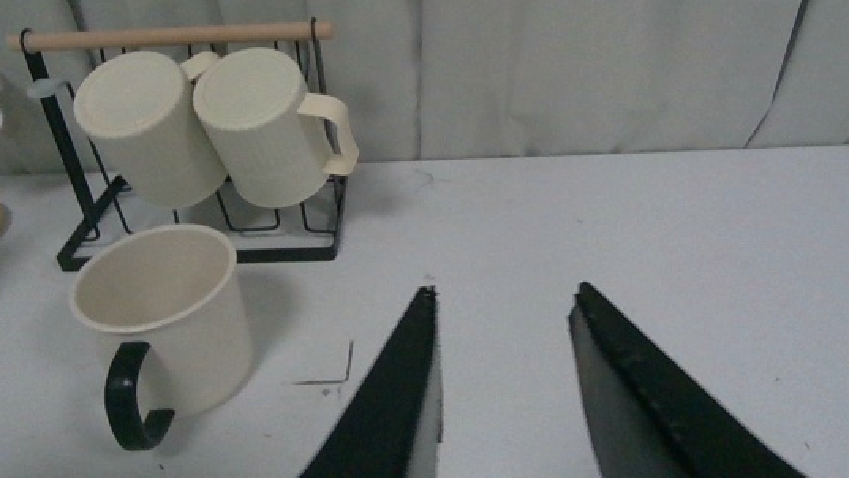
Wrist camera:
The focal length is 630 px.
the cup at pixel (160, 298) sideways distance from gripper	Left by 0.188 m
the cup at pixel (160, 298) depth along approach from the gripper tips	0.242 m
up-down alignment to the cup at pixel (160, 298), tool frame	Down by 0.225 m
